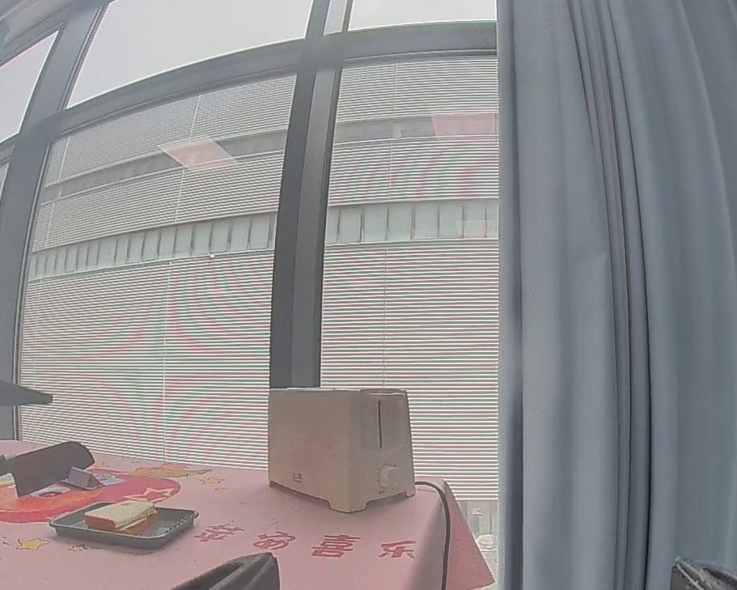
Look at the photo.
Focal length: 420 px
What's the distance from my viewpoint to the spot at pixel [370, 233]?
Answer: Around 119.6 centimetres
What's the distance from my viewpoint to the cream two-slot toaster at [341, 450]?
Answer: Around 53.8 centimetres
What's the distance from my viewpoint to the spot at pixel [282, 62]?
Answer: Around 140.2 centimetres
